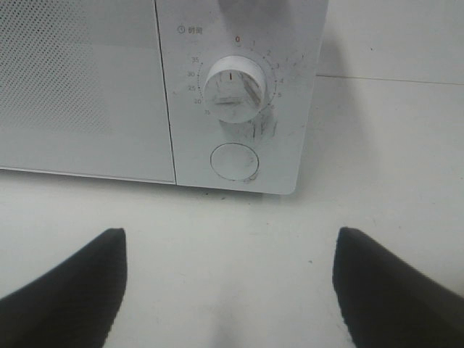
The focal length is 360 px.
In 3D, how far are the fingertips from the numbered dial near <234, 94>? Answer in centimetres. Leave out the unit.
11.4
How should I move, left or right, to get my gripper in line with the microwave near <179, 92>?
left
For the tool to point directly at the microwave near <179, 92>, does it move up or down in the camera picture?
up
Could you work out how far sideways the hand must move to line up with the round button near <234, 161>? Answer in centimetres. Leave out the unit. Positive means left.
-0.5
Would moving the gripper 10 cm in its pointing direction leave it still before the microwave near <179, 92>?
Yes
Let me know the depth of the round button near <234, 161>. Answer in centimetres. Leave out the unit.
26.4
